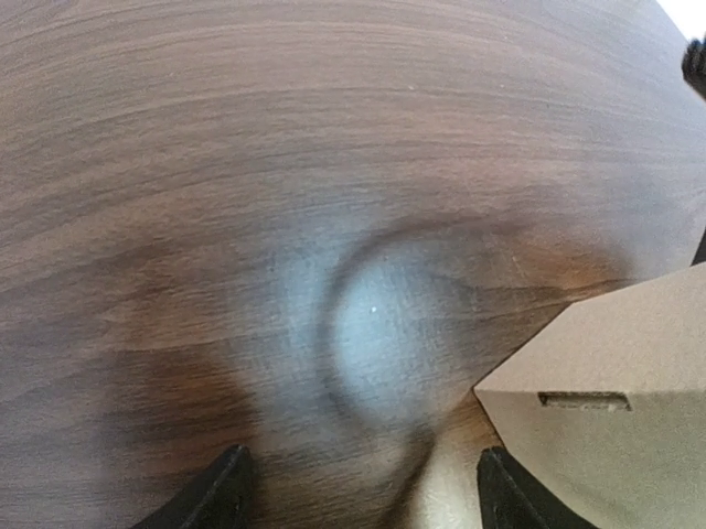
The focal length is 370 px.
distance from the surface at (213,291) to the box located at (618,413): 4 inches
depth at the surface at (575,294): 6 inches
the surface at (143,316) camera depth: 4 inches
the surface at (213,291) range from camera: 4 inches
3D dist the surface at (494,263) to the surface at (70,148): 6 inches
